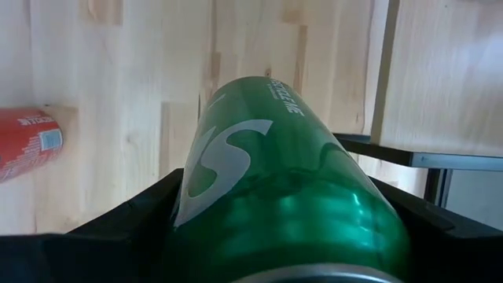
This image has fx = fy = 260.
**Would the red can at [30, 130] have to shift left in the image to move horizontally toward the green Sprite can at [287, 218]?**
no

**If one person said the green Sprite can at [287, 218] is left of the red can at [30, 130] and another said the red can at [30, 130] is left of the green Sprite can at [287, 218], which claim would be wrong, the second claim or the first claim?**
the first claim

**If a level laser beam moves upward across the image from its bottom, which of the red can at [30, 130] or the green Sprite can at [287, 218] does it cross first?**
the green Sprite can

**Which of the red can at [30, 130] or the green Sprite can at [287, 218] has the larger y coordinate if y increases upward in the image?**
the red can

